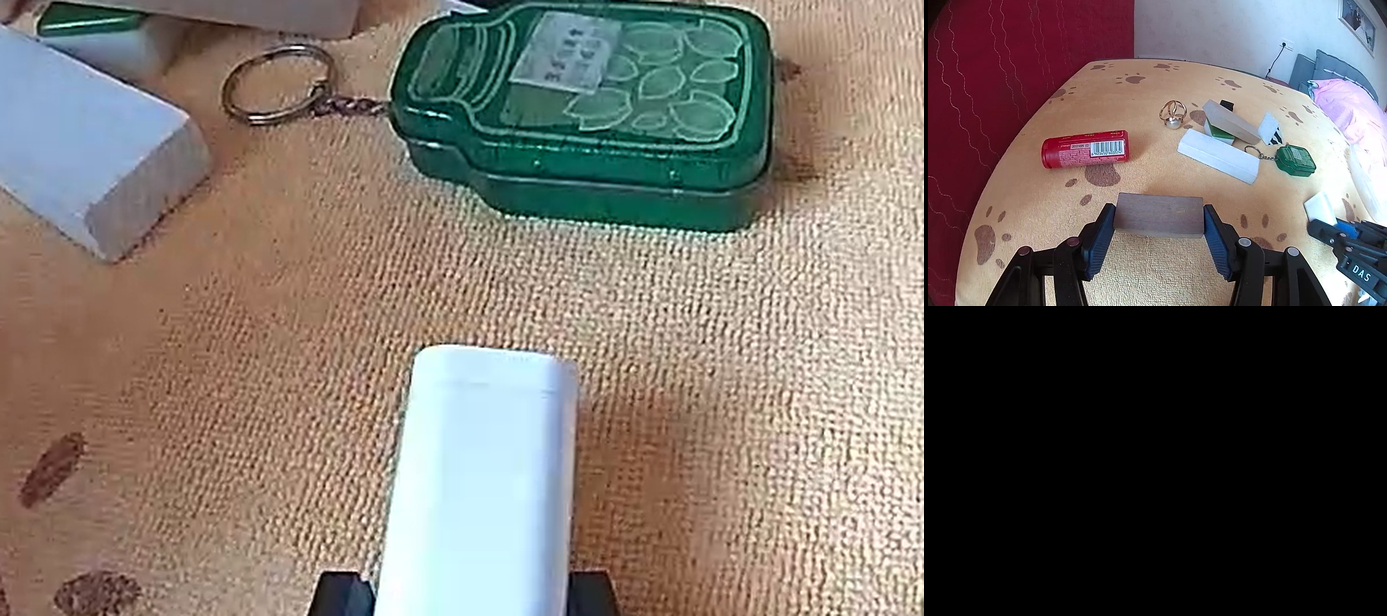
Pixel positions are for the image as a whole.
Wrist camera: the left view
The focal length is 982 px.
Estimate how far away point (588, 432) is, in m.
0.144
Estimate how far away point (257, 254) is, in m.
0.174
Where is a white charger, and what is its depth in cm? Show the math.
Location: (478, 518)
Opposite edges: (377, 595), (564, 600)
Span in the image = sqrt((564 - 377)^2 + (600 - 595)^2) = 187 px
Physical span ≈ 2.1 cm
Depth = focal length * physical span / span in the image = 982 * 2.1 / 187 = 11.0 cm
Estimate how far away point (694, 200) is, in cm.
15.5
